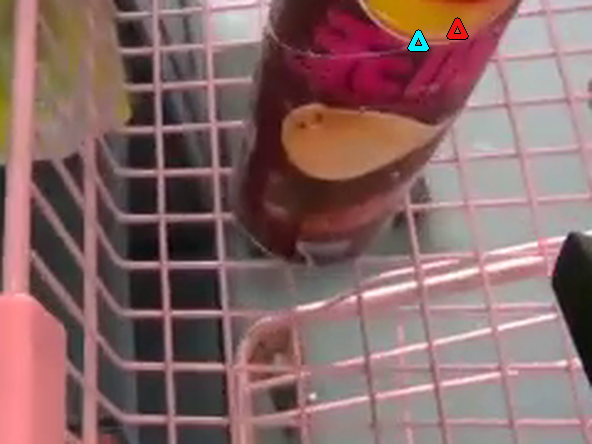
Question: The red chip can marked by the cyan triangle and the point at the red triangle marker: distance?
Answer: 0.009 metres

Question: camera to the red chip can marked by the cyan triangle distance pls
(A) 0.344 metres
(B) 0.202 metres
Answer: B

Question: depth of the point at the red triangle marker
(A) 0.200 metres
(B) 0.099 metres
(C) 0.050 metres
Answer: A

